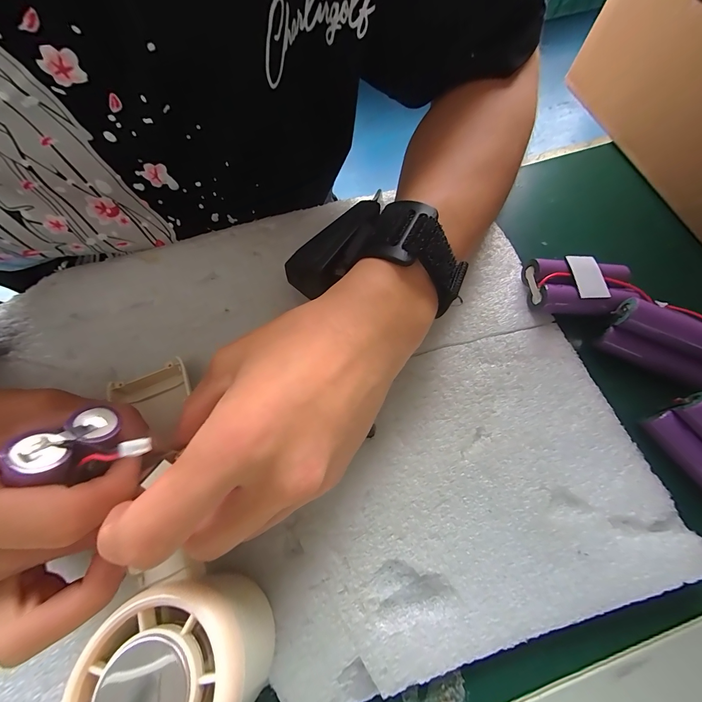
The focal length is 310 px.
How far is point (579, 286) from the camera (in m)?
0.193
